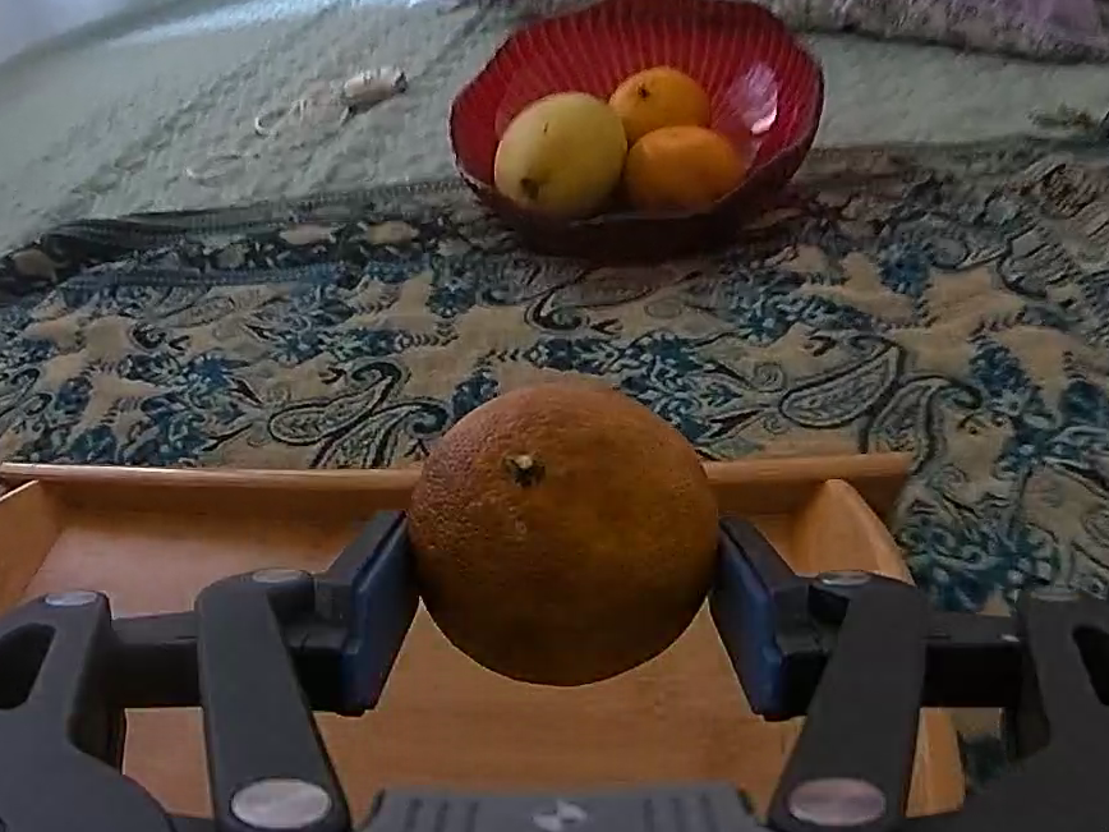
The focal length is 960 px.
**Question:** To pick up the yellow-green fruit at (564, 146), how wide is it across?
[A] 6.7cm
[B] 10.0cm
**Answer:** [A]

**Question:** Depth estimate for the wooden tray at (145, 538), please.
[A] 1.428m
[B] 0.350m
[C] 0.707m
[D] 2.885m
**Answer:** [B]

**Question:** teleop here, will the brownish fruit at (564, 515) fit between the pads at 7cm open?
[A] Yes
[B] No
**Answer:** [A]

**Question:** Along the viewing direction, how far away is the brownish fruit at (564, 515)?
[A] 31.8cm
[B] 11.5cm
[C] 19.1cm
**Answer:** [B]

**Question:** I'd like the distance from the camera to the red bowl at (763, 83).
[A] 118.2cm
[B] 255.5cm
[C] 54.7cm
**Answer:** [C]

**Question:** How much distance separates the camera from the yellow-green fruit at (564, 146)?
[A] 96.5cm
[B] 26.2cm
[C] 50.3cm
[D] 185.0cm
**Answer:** [C]

